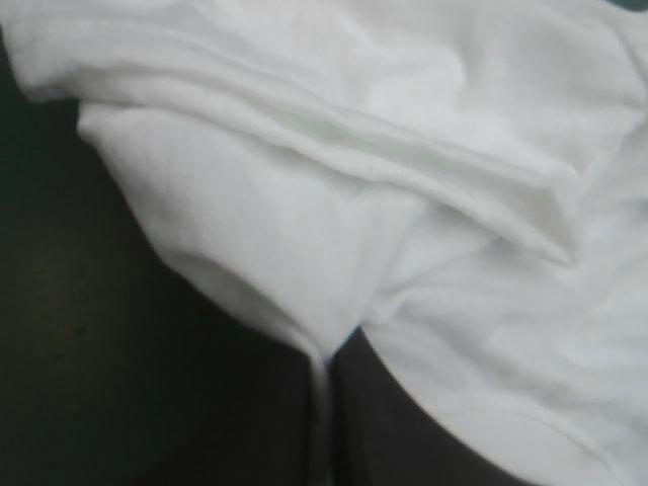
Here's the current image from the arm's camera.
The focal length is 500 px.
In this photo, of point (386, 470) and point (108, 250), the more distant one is point (108, 250).
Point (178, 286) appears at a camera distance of 18.0 cm.
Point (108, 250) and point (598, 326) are 18.4 cm apart.
